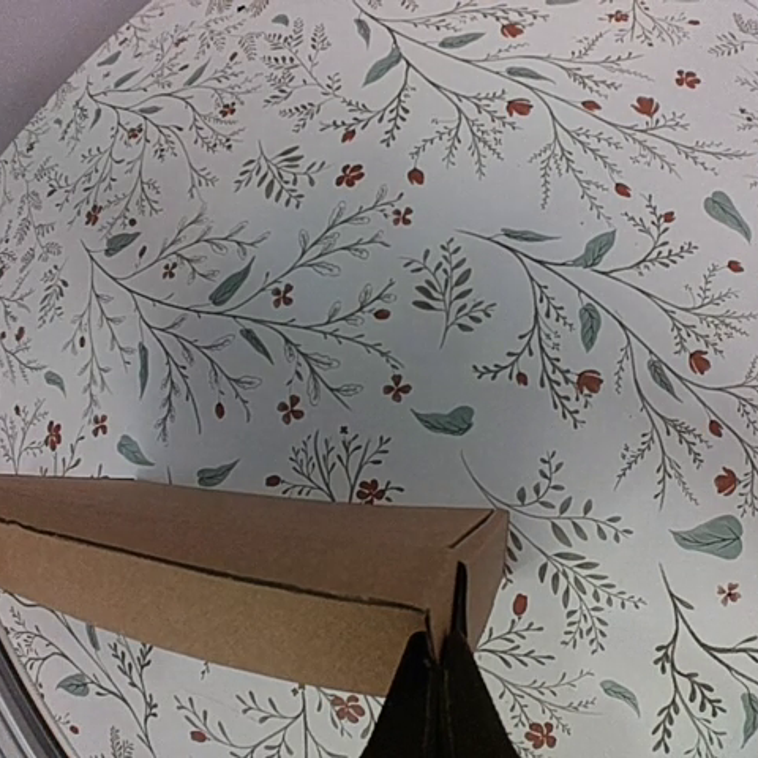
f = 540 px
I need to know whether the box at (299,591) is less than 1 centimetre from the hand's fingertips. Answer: no
